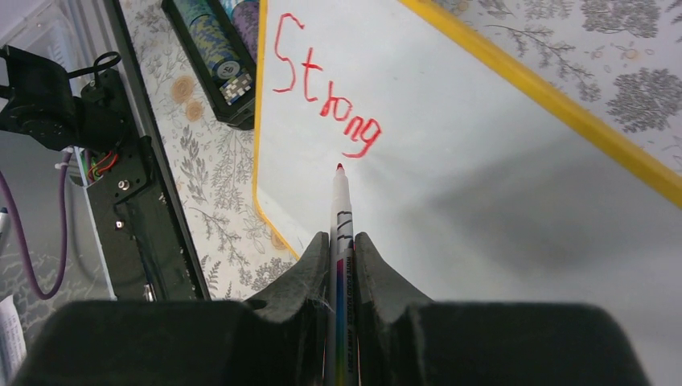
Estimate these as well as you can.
The camera sees pixel 392,215 at a depth of 8.4 inches.
Between pixel 305,153 and pixel 458,154, the distance is 5.0 inches.
Seen from the camera, pixel 410,199 lies at a depth of 7.7 inches.
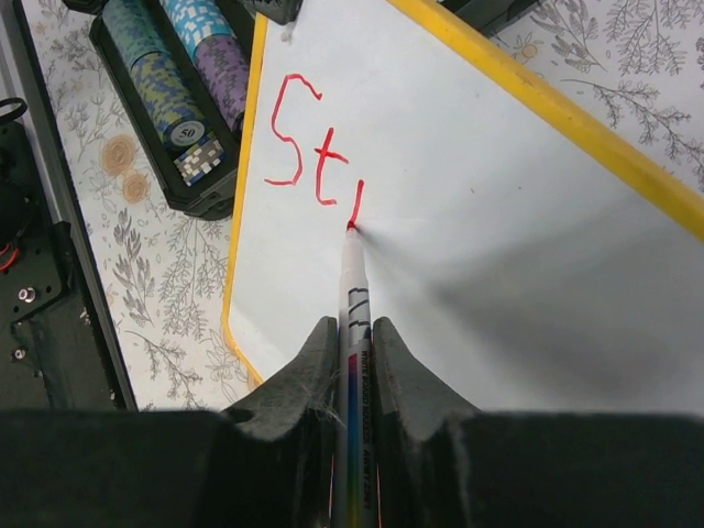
The camera sees pixel 217,306 at a depth of 15.4 inches.
Between pixel 209,391 and pixel 143,304, the distance is 3.9 inches.
Seen from the camera, pixel 209,391 lies at a depth of 15.0 inches.
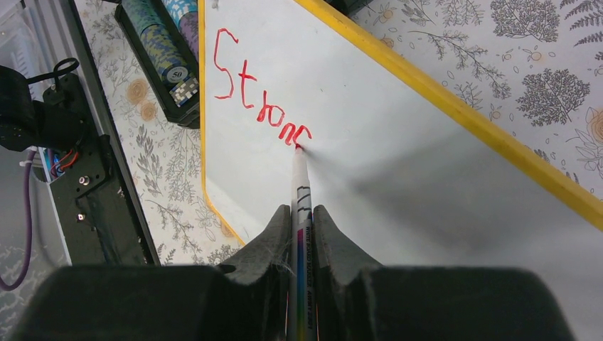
The camera sees pixel 541,227 at a depth of 4.4 inches.
Between pixel 319,182 and pixel 541,227, the distance is 4.5 inches.
Seen from the camera, pixel 303,310 lies at a depth of 3.9 inches.
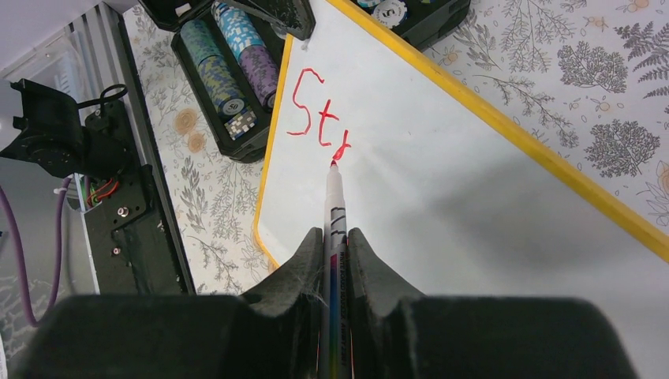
The camera sees pixel 334,181 at a depth of 6.8 inches.
Between pixel 90,117 and pixel 334,181, the distance is 21.0 inches.
Seen from the camera, pixel 16,200 lies at a depth of 21.4 inches.
